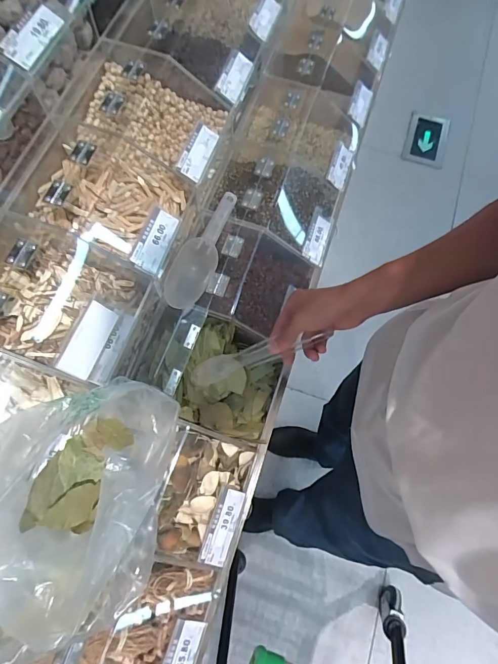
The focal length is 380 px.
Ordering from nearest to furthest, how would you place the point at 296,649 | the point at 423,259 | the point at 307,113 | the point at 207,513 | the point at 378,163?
the point at 423,259 < the point at 207,513 < the point at 307,113 < the point at 296,649 < the point at 378,163

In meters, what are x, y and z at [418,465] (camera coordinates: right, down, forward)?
(0.139, 0.110, 0.313)

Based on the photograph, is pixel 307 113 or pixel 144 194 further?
pixel 307 113

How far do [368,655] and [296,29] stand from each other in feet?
5.68

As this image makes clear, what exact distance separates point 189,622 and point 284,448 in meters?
0.85

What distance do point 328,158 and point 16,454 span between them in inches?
28.34

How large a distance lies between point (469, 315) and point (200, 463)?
1.292 ft

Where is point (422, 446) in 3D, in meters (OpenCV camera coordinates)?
(0.146, 0.096, 0.322)

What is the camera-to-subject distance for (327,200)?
0.72 m

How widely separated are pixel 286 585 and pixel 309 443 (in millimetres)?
447

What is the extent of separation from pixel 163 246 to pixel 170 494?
34.6 cm

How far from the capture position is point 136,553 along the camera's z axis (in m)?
0.45

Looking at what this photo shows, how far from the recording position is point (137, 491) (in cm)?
35.6

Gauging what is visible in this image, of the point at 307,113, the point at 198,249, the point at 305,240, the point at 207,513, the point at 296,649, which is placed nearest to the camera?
the point at 207,513

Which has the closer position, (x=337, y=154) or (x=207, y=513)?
(x=207, y=513)

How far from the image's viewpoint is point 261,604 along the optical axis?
1195 mm

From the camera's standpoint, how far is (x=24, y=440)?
362 millimetres

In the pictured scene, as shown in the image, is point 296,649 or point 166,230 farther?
point 296,649

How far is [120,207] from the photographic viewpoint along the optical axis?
56.3 centimetres

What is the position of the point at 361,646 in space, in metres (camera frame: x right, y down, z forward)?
(0.351, 0.980, 1.191)

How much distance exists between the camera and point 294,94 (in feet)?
2.37

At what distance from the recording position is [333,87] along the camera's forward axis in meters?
0.87

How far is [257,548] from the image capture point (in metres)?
1.25
